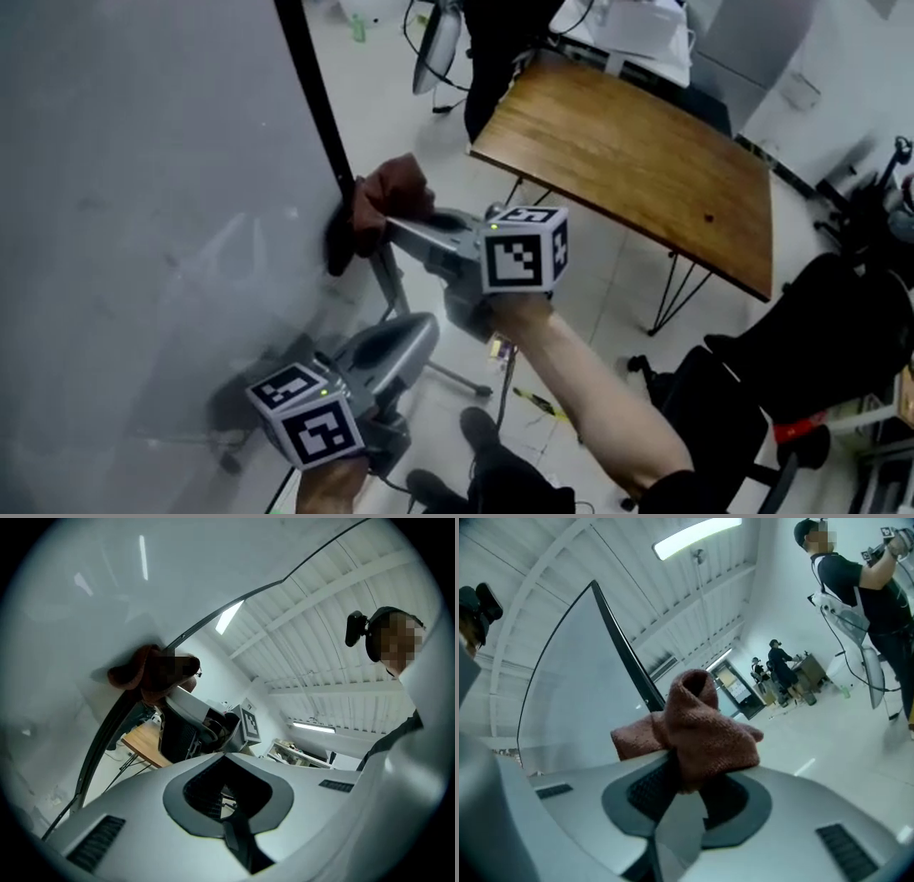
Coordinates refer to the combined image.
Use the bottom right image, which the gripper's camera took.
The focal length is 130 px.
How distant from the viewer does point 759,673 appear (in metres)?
3.293

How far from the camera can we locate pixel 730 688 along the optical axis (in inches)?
177.38

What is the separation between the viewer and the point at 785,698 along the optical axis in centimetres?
305.0

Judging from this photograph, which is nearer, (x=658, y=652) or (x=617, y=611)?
(x=617, y=611)

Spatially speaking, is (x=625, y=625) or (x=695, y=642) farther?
(x=695, y=642)

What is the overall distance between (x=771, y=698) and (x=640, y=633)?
13.090ft

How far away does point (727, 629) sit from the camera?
10.566ft

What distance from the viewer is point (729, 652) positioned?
401.0 centimetres

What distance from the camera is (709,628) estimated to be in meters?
2.873

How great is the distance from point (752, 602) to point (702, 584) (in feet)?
5.170

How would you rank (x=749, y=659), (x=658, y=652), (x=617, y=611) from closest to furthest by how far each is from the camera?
1. (x=617, y=611)
2. (x=658, y=652)
3. (x=749, y=659)

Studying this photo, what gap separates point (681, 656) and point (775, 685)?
2837 millimetres

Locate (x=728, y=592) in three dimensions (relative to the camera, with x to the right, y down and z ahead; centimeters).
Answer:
(88.5, -226.2, 204.0)

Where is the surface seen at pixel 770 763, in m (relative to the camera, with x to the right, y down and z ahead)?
(1.224, 0.956, 1.562)

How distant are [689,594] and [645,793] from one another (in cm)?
242.7

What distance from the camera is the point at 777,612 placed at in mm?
1951

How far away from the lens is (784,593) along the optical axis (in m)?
1.466

